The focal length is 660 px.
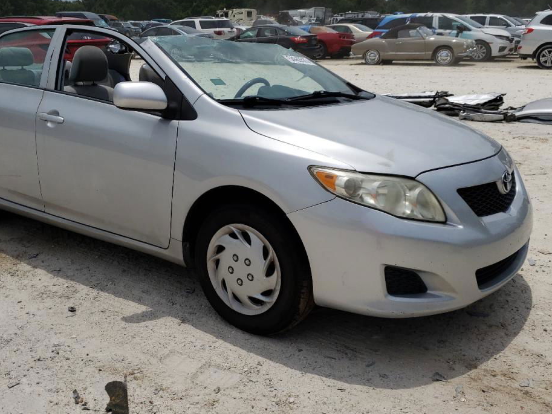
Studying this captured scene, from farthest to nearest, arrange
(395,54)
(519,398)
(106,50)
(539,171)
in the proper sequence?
1. (395,54)
2. (539,171)
3. (106,50)
4. (519,398)

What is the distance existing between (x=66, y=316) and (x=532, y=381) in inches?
99.4

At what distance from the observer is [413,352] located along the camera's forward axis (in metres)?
3.51

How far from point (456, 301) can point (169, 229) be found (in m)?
1.61

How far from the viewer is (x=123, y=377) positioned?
320cm

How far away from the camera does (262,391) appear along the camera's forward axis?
3.11 meters

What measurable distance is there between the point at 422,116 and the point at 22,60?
9.70 ft

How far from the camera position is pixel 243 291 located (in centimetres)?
353

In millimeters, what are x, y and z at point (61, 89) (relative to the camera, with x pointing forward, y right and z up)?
(4354, -1458, 796)

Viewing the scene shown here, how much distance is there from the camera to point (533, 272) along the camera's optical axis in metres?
4.49

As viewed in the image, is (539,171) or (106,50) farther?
(539,171)

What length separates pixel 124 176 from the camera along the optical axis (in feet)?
12.7

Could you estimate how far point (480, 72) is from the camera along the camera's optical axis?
1771 cm

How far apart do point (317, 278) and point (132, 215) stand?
1.29 m

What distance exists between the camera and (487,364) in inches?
133

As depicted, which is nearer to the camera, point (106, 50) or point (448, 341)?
point (448, 341)

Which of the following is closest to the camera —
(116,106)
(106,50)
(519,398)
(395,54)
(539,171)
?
(519,398)

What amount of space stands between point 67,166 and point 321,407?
2.27 metres

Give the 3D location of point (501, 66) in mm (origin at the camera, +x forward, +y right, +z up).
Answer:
(19798, 6710, 4190)

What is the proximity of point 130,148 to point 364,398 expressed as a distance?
192 centimetres

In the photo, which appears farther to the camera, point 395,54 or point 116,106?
point 395,54

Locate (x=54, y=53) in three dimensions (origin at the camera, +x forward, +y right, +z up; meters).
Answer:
(4.47, -1.55, 1.07)

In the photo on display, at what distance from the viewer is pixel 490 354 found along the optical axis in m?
3.48
